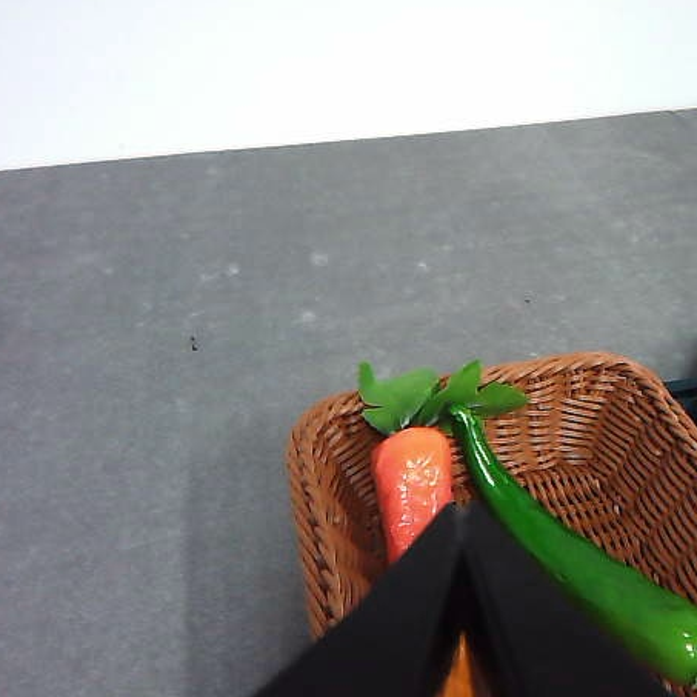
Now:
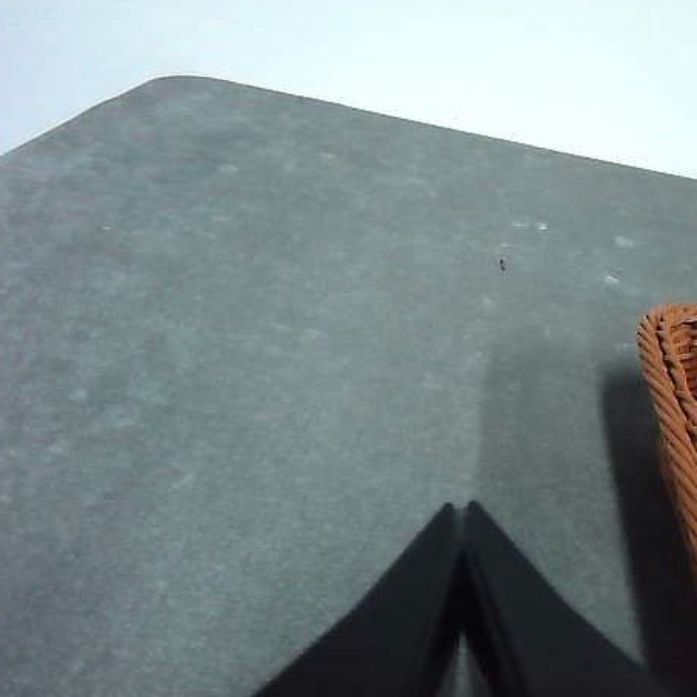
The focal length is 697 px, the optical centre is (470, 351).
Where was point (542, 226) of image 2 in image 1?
[233, 270]
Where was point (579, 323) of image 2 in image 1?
[278, 392]
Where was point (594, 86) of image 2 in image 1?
[251, 77]
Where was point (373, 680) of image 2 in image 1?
on the gripper
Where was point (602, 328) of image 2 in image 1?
[301, 388]
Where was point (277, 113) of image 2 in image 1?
out of view
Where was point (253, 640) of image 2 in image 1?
out of view
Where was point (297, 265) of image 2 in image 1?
out of view
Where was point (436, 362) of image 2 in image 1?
[131, 510]
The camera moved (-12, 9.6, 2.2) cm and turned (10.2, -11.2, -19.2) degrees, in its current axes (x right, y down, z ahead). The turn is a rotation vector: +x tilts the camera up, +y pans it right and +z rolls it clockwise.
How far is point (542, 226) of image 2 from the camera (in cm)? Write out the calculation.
In image 1: (233, 270)
Lens distortion: small
With the camera's turn undone = (233, 270) rotated by (-10.2, 11.2, 19.2) degrees = (394, 346)
Disparity in x = 394 - 542 = -148 px
Pixels from centre = 394 - 470 = -76 px
Depth = (focal length × move right - pixels from centre × move ahead) / disparity = (697 × (-12) - (-76) × 2.2) / (-148) = (-8364 - (-167.2)) / (-148) = -8196.8 / (-148) = 55.4 cm
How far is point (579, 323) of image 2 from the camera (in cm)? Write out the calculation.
In image 1: (278, 392)
Lens distortion: small
With the camera's turn undone = (278, 392) rotated by (-10.2, 11.2, 19.2) degrees = (391, 471)
Disparity in x = 391 - 579 = -188 px
Pixels from centre = 391 - 470 = -79 px
Depth = (focal length × move right - pixels from centre × move ahead) / disparity = (697 × (-12) - (-79) × 2.2) / (-188) = (-8364 - (-173.8)) / (-188) = -8190.2 / (-188) = 43.6 cm
